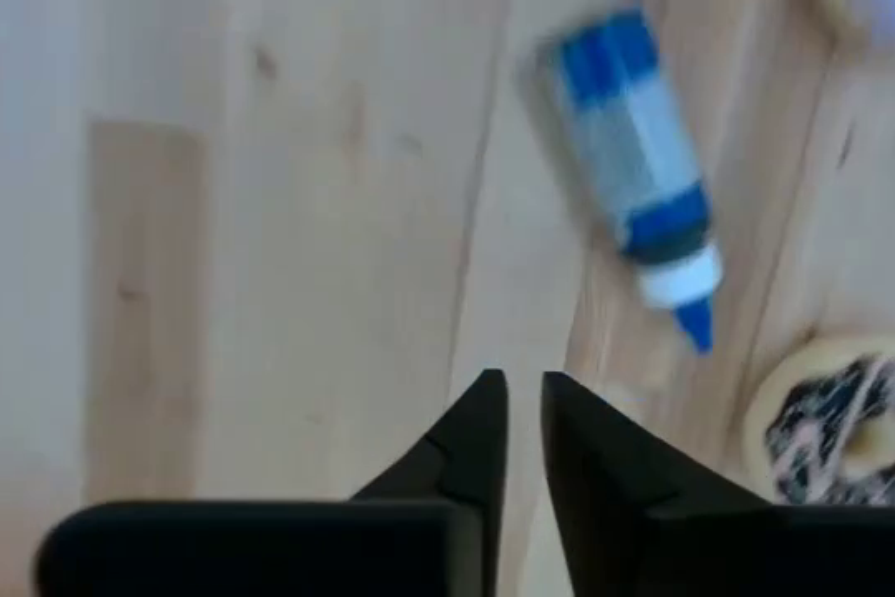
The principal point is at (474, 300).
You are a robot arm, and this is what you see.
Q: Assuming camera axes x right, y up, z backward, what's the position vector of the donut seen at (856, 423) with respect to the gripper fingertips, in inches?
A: (5.2, -1.1, -3.6)
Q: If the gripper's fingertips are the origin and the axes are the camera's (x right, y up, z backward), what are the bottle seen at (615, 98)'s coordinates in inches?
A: (1.3, 3.1, -2.1)
